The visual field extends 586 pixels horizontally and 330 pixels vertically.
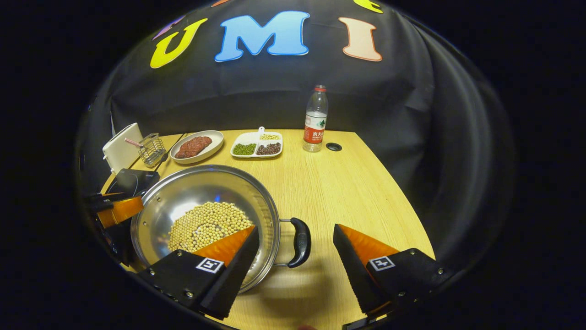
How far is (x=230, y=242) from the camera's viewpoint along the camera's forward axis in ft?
0.341

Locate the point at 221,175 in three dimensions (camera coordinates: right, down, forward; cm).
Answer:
(-14.0, 1.5, 26.0)

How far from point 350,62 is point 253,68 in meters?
0.356

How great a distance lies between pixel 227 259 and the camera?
0.257 ft

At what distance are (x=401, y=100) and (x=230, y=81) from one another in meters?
0.702

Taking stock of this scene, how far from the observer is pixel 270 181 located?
0.337 m

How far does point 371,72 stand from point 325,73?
19.3 centimetres

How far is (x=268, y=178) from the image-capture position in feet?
1.130

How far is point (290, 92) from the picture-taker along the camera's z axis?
0.472m

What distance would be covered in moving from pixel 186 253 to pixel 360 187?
0.355 metres

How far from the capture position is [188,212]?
0.231 m

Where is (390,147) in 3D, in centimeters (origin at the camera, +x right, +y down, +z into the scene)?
(45.1, -11.2, 57.3)

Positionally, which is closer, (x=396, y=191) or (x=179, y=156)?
(x=396, y=191)

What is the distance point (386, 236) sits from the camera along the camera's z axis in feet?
0.704

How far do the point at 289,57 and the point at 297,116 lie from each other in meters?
0.266

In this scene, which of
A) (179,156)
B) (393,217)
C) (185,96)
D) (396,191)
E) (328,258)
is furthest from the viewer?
(185,96)

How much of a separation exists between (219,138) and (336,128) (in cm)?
46.9

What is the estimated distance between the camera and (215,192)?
266 millimetres

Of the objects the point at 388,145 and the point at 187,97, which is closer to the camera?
the point at 187,97

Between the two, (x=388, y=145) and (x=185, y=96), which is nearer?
(x=185, y=96)

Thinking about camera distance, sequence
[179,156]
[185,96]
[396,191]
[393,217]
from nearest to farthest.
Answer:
1. [393,217]
2. [396,191]
3. [179,156]
4. [185,96]

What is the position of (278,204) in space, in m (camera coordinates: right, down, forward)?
(-0.031, 0.081, 0.285)

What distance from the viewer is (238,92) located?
455 millimetres
